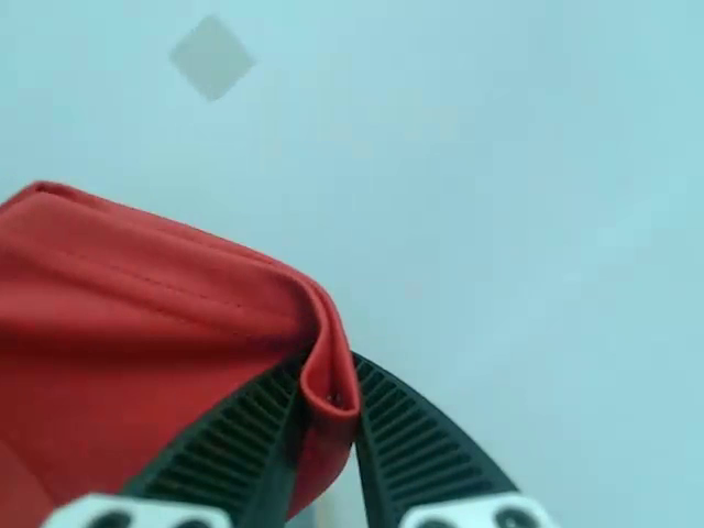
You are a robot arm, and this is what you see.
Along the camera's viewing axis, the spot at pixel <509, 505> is 7.1 centimeters out.
